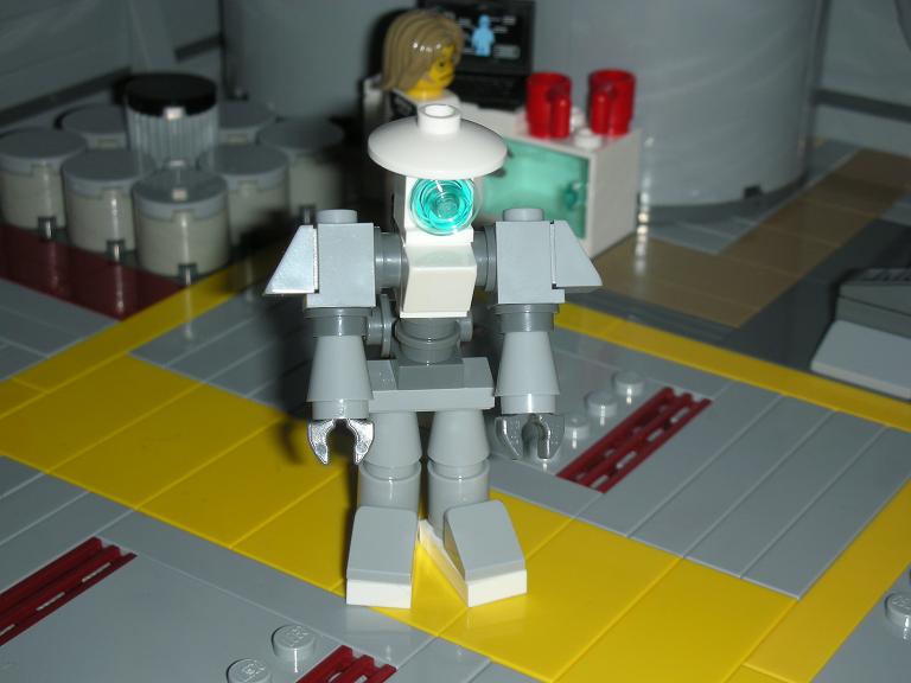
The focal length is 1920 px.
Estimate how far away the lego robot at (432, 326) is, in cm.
23.0
